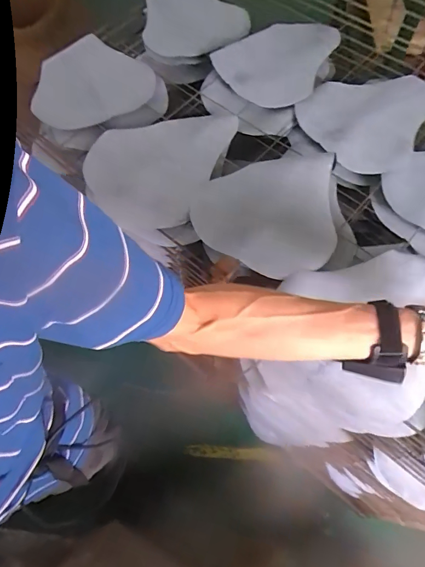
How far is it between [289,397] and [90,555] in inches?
19.82

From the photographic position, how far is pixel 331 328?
1.350ft

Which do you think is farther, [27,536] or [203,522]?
[203,522]

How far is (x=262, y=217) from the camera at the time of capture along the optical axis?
0.654 m

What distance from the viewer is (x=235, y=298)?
0.415 metres

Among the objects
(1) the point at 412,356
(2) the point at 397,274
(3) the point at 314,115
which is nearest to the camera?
(1) the point at 412,356

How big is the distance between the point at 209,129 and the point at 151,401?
1012 mm

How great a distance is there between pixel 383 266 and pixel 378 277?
0.059ft

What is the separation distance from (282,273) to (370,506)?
82.2 cm

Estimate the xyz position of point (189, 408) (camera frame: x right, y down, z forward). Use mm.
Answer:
(-83, 453, 1425)

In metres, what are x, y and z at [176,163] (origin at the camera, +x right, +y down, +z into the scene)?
(-0.067, -0.222, 0.724)

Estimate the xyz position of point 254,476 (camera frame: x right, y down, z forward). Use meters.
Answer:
(0.151, 0.694, 1.413)

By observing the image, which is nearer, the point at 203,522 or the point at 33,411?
the point at 33,411

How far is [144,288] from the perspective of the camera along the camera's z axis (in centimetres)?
32.0

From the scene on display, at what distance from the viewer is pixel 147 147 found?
74.1cm

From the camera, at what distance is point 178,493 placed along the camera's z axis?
141.6 centimetres

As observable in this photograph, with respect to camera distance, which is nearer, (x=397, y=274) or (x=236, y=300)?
(x=236, y=300)

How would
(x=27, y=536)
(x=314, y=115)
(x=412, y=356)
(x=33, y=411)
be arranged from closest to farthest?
(x=33, y=411), (x=412, y=356), (x=314, y=115), (x=27, y=536)

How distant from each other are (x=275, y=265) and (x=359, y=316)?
0.782ft

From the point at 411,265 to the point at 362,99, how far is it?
38.4 cm

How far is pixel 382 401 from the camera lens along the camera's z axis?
1.803 ft

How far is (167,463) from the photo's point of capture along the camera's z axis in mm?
1453

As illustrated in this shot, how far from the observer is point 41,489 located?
0.544 metres
